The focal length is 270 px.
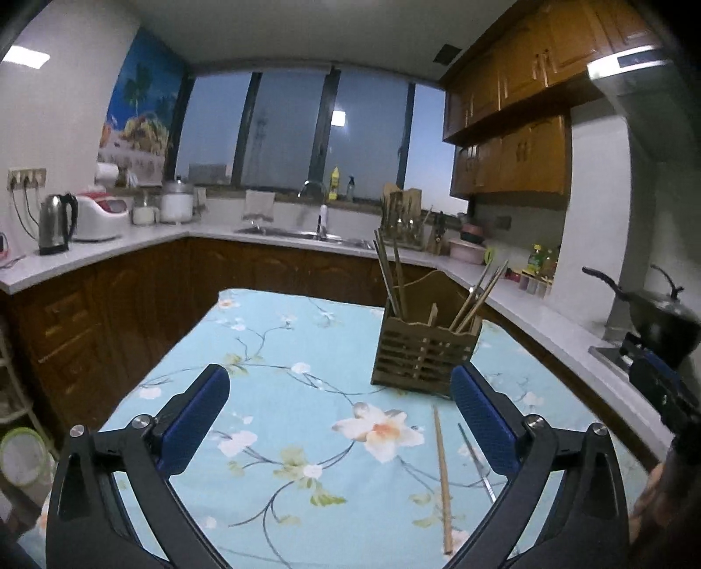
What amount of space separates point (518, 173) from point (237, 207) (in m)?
1.83

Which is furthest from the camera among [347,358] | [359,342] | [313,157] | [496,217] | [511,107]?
[313,157]

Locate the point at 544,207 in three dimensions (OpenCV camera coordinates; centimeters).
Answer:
(113.8, -44.0, 112.0)

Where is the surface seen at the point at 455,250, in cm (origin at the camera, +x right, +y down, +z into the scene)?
(80.8, -25.6, 172.3)

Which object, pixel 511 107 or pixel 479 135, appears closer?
pixel 511 107

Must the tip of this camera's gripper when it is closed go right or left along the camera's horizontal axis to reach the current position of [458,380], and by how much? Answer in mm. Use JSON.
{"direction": "right", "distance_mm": 51}

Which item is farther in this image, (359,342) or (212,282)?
(212,282)

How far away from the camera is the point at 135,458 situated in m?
0.04

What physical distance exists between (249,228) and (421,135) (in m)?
1.52

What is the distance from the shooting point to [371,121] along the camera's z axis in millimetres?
1858

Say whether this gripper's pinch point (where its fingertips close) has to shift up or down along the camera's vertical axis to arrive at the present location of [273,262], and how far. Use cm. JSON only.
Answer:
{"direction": "up", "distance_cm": 16.8}

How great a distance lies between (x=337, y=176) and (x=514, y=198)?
117.5cm

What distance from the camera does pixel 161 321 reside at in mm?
1196

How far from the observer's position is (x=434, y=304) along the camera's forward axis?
0.41 meters

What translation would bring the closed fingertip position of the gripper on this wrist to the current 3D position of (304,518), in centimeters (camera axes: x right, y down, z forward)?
(-2.9, 17.1, 4.4)

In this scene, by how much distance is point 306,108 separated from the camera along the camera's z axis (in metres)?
1.82

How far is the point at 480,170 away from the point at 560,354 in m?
1.35

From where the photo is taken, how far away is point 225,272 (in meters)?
1.42

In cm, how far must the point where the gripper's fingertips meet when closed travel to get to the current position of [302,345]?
37.1

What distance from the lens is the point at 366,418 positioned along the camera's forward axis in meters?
0.32

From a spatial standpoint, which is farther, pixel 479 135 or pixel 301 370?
pixel 479 135

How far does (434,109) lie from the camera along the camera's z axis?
1786 mm

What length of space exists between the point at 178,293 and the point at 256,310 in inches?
41.19

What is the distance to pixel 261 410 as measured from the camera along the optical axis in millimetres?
308

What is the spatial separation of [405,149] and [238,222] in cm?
141.3

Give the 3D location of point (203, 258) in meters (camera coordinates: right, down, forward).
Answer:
(-0.757, -0.162, 1.400)

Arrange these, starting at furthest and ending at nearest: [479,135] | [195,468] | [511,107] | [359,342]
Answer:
[479,135], [511,107], [359,342], [195,468]
